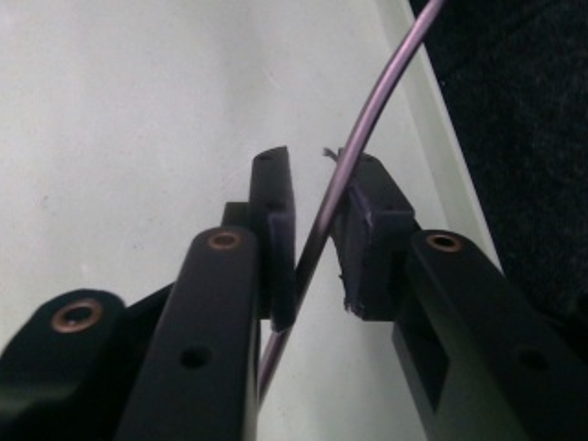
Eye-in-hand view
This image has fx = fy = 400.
Question: What's the z-distance of the spot at [583, 254] from the camera?
Answer: 0.161 metres.

Question: How far off is the spot at [195, 175] from whoever took this picture?
Answer: 0.173 metres.

Question: How far does the camera sit from the spot at [456, 226]?
Answer: 0.157 metres.

